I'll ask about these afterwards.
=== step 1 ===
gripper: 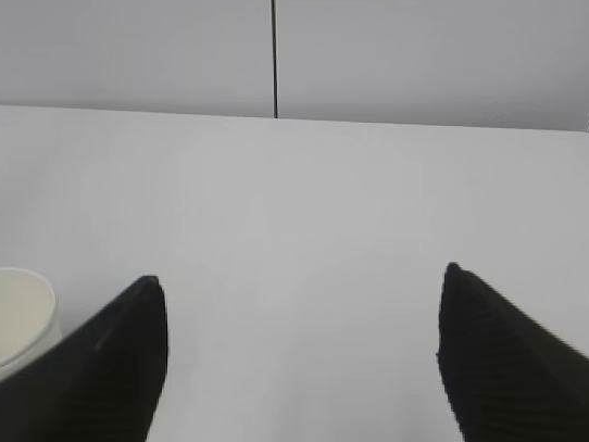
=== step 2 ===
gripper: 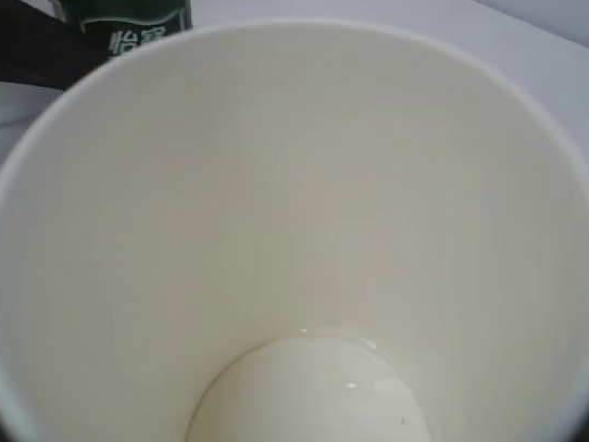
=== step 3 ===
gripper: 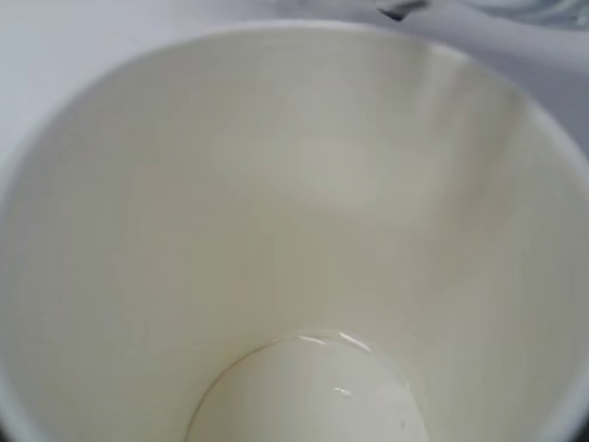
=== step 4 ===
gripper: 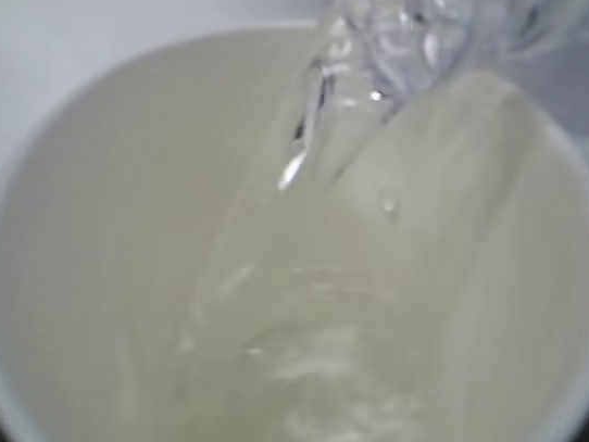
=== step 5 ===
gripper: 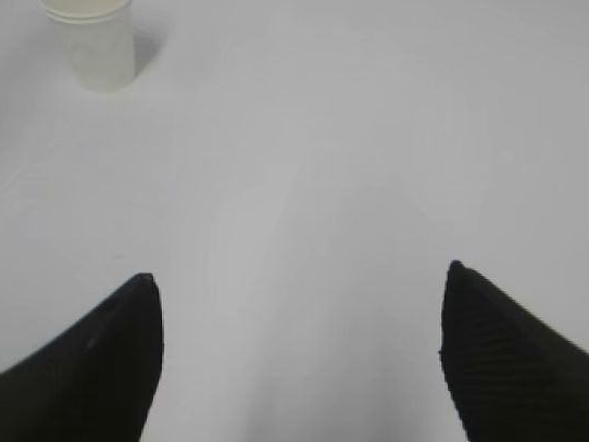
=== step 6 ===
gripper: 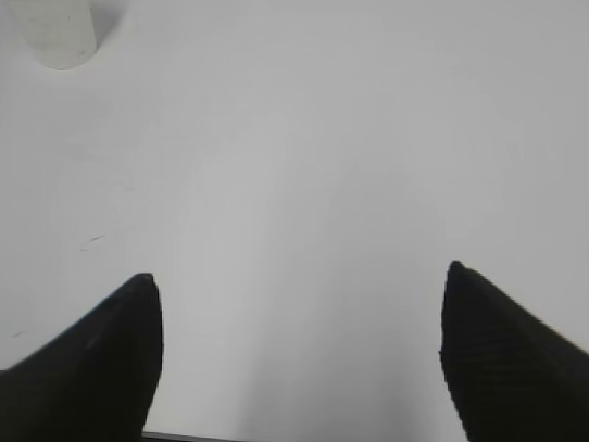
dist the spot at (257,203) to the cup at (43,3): 22.2 centimeters
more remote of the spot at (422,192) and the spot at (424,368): The spot at (422,192)
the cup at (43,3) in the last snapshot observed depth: 40.3 centimeters
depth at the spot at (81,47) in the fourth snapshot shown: 26.9 centimeters
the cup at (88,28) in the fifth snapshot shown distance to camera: 41.9 centimeters
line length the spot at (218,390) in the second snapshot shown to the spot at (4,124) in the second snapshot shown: 20.7 centimeters
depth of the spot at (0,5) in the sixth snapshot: 50.0 centimeters
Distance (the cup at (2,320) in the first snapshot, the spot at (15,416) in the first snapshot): 27.8 centimeters
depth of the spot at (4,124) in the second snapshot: 28.4 centimeters
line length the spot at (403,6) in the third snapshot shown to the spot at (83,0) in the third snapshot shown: 17.8 centimeters
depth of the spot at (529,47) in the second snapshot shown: 38.5 centimeters
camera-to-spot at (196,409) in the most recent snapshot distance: 31.9 centimeters
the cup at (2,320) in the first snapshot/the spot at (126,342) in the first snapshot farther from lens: The cup at (2,320) in the first snapshot
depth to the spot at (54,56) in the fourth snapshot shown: 26.4 centimeters
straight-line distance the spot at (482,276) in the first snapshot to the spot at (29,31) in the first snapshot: 53.3 centimeters
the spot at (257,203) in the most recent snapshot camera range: 39.6 centimeters
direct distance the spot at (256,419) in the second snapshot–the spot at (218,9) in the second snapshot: 35.7 centimeters
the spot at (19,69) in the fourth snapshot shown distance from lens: 25.8 centimeters
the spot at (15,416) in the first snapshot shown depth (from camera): 7.0 centimeters
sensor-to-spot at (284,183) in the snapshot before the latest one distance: 43.2 centimeters
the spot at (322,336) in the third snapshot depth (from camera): 15.5 centimeters
